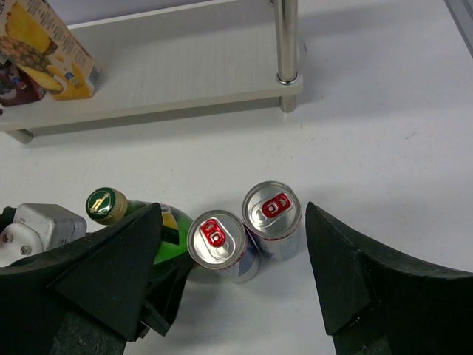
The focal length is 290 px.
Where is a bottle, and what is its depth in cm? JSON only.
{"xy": [107, 206], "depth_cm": 22.0}
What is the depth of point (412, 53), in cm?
45.7
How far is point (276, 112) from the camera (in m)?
0.45
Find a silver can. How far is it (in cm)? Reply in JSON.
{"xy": [220, 245], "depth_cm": 24.5}
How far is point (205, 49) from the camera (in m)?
0.44
